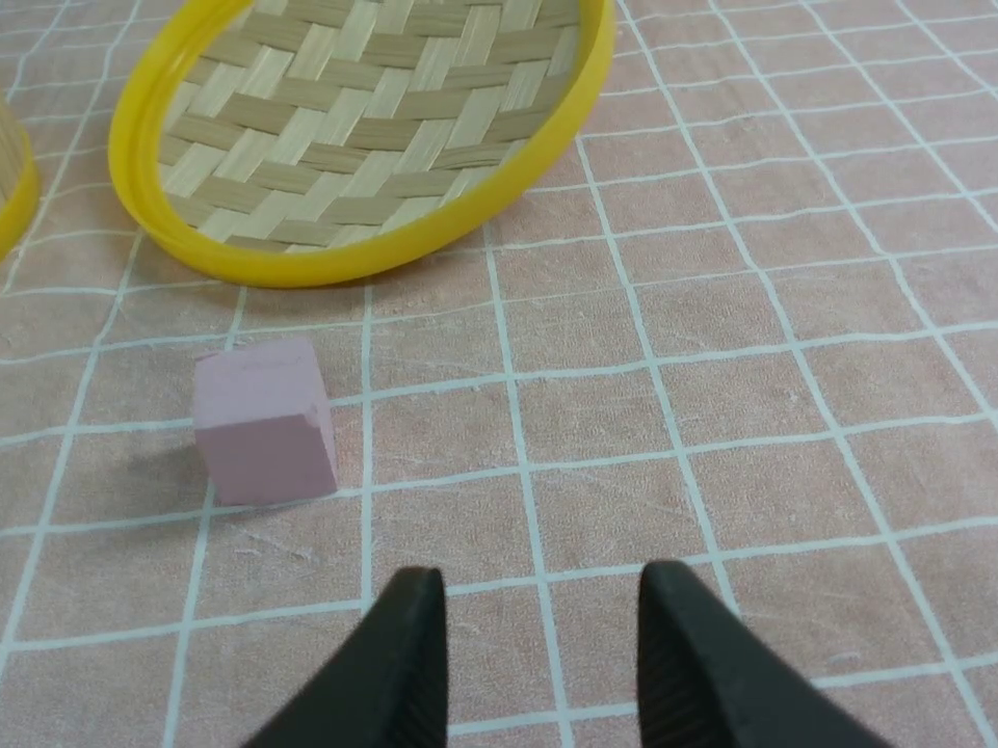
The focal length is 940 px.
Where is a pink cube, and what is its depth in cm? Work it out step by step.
Position in the image: (259, 391)
Opposite edges: (251, 347), (275, 503)
Size in the image = √((275 − 251)² + (503 − 347)²) = 158 px
Real size ≈ 4.7 cm
Distance = focal length × real size ÷ size in the image = 940 × 4.7 ÷ 158 = 28.0 cm
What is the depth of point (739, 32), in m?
0.502
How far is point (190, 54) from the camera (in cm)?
46.4
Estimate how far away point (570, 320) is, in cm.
33.4
